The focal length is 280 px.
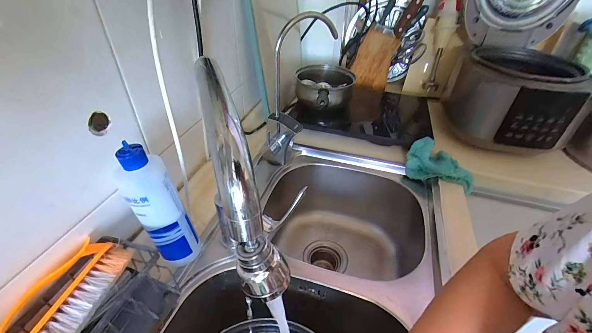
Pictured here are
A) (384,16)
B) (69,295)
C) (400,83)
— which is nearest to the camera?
(69,295)

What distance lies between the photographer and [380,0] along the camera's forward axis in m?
0.926

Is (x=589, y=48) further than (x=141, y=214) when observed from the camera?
Yes

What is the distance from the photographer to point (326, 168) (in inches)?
27.81

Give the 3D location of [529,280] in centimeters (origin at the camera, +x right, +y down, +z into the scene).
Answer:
(22.0, 10.7, 26.8)

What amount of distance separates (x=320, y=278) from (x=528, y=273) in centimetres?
28.0

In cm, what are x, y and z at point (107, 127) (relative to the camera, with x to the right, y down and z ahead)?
(-24.2, -5.0, 36.5)

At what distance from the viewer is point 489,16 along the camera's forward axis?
776 millimetres

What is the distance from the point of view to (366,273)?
66.8 centimetres

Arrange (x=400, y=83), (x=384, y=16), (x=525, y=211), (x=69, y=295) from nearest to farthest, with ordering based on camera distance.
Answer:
(x=69, y=295) < (x=525, y=211) < (x=384, y=16) < (x=400, y=83)

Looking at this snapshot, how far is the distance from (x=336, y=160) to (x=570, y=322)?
51.2cm

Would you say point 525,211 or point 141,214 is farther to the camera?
point 525,211

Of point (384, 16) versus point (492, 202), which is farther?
point (384, 16)

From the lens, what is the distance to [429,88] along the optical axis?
906 millimetres

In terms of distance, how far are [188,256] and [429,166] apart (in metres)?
0.520

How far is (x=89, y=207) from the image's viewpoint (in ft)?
1.168

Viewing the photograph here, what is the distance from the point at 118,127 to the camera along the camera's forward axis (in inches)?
14.77

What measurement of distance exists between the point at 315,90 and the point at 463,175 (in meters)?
0.400

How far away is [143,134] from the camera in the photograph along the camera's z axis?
42.8cm

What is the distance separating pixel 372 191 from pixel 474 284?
1.272ft

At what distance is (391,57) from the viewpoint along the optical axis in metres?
0.913

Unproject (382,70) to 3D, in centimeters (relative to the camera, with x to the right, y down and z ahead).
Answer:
(28.8, -31.8, 94.0)

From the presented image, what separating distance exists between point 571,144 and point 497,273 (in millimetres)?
576
